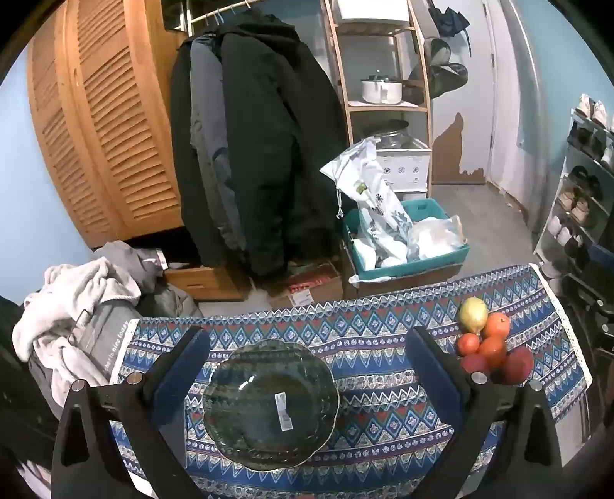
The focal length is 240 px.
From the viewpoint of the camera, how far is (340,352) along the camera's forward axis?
1.291 ft

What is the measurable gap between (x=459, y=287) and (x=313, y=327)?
34.0 cm

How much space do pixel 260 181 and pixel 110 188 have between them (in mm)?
625

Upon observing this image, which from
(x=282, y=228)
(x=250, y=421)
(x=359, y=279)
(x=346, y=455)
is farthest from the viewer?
(x=282, y=228)

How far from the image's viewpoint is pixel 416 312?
44.0 centimetres

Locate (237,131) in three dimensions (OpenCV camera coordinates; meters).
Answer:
(-0.157, -0.271, 0.480)

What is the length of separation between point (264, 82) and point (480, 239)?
1.300m

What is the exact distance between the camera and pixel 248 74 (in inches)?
17.03

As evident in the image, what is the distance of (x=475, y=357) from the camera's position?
298mm

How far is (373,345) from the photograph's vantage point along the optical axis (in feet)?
1.325

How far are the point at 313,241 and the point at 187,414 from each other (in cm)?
60.0

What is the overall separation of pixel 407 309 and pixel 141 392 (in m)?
0.475

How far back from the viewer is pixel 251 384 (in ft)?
1.258

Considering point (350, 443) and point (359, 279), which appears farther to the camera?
point (359, 279)

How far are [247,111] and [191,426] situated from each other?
0.678m

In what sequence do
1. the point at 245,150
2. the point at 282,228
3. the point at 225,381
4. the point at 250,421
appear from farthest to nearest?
1. the point at 282,228
2. the point at 245,150
3. the point at 225,381
4. the point at 250,421

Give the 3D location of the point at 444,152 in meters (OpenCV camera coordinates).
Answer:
(1.000, -0.721, 1.421)

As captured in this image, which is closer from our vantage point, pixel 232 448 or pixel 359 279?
pixel 232 448

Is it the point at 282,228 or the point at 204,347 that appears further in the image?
the point at 282,228

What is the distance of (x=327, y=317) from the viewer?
0.467 metres

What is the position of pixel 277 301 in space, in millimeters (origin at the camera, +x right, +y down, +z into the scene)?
(-104, 180, 807)

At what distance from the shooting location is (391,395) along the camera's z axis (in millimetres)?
327

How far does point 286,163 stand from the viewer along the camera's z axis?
1.810 feet
